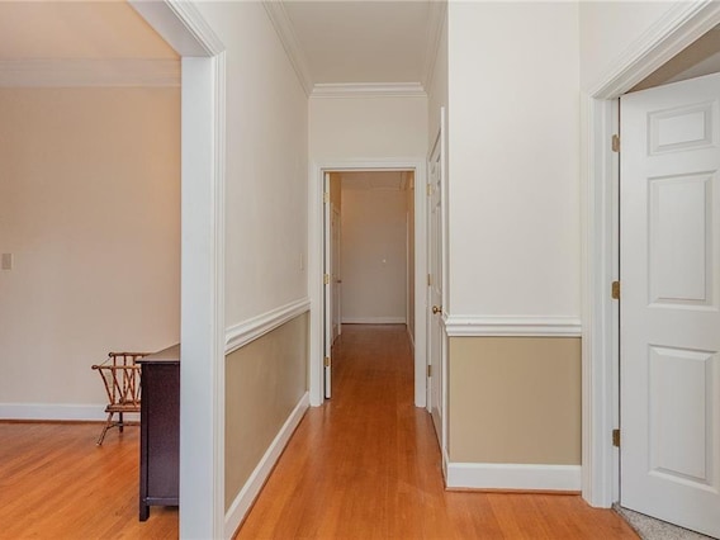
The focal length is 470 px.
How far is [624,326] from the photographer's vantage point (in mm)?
2247

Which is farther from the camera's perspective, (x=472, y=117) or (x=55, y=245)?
(x=55, y=245)

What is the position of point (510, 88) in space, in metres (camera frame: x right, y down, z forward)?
(0.76, -0.92, 2.42)

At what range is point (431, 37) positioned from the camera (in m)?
3.04

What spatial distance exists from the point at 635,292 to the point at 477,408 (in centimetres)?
92

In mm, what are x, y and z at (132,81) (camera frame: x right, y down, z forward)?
(-1631, -1347, 3343)

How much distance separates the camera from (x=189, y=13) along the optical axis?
1513 millimetres

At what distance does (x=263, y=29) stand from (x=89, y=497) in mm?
2542

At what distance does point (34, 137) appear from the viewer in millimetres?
3377

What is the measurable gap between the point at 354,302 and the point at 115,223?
650cm

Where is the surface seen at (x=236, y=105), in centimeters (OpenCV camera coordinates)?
(-54, -72, 205)

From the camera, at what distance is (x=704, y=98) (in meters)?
2.00

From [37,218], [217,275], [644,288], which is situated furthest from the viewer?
[37,218]

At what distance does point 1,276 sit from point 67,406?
107cm

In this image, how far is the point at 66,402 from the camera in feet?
11.1

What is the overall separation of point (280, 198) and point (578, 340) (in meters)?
1.85

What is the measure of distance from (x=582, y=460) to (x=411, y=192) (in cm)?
546

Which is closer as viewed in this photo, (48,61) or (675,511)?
(675,511)

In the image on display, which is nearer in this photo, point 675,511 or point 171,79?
point 675,511

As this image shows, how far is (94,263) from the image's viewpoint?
3395 mm

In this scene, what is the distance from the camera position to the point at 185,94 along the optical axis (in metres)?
1.75

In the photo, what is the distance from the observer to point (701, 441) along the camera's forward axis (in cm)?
200

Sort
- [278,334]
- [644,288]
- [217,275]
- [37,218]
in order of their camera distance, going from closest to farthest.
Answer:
1. [217,275]
2. [644,288]
3. [278,334]
4. [37,218]
